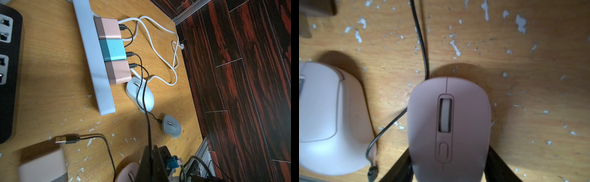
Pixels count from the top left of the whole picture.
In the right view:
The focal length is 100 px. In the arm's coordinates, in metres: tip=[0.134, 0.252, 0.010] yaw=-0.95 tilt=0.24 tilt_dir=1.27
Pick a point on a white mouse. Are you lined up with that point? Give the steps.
White mouse: at (330, 118)
Going straight down, the gripper lands at: (452, 143)
Gap right in the image ≈ -0.088 m
Gap up in the image ≈ 0.036 m
Image right, in the arm's axes = (cos(yaw), sin(yaw)) = (cos(-0.95), sin(-0.95)) = (0.582, -0.813)
Image up, in the arm's axes = (-sin(yaw), cos(yaw)) = (0.813, 0.582)
Move = gap right × image right + gap up × image up = -0.088 × (0.582, -0.813) + 0.036 × (0.813, 0.582) = (-0.022, 0.092) m
New position = tip + move = (0.134, 0.252) + (-0.022, 0.092) = (0.112, 0.344) m
Distance to move = √((-0.022)² + 0.092²) = 0.095 m
Lined up (within 0.02 m)? 0.095 ≥ 0.02, so no
